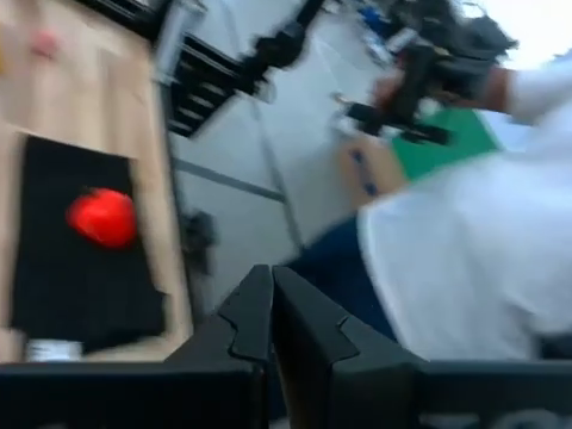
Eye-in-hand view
- the white tag located at (x=47, y=350) lateral side relative to the gripper: left
- Camera frame vertical offset sign from the tool axis for the black cloth located at (x=87, y=298): down
- camera-to-white tag located at (x=47, y=350) distance: 346 millimetres
- sensor-to-black cloth located at (x=87, y=298) distance: 392 millimetres
- Fingers up or down in cam image for the white tag located at (x=47, y=350): down
